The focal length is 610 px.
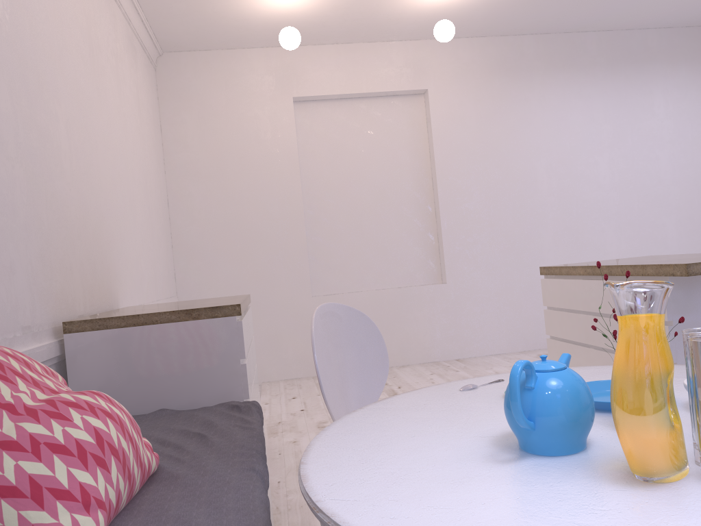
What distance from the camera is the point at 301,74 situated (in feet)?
17.7

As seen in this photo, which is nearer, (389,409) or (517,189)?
(389,409)

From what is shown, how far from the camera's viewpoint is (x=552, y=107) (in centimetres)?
568

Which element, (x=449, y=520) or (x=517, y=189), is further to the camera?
(x=517, y=189)

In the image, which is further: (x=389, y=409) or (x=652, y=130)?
(x=652, y=130)

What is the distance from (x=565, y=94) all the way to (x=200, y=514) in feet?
17.9

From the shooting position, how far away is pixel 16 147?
209 centimetres

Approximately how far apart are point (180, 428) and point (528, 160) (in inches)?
180

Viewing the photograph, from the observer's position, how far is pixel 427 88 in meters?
5.53

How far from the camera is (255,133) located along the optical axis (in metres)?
5.32

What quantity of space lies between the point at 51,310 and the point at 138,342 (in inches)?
13.5

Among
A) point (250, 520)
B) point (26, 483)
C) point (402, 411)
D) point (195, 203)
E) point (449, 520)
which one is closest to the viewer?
point (449, 520)

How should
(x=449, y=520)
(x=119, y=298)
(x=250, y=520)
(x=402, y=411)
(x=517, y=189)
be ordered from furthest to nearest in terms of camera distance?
(x=517, y=189) → (x=119, y=298) → (x=402, y=411) → (x=250, y=520) → (x=449, y=520)

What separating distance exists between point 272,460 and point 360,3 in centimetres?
340

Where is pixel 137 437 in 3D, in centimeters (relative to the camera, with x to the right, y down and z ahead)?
(-47, 39, 134)

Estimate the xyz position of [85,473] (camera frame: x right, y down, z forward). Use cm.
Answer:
(-47, 37, 108)

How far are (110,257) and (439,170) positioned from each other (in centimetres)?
323

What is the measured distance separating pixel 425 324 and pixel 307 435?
7.43 ft

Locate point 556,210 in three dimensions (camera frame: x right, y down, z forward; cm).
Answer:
(192, -49, 568)

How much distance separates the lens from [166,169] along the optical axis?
523cm

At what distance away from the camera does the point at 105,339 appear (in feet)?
7.43

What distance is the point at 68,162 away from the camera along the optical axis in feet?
8.64

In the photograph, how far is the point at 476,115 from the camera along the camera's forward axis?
5.59 metres
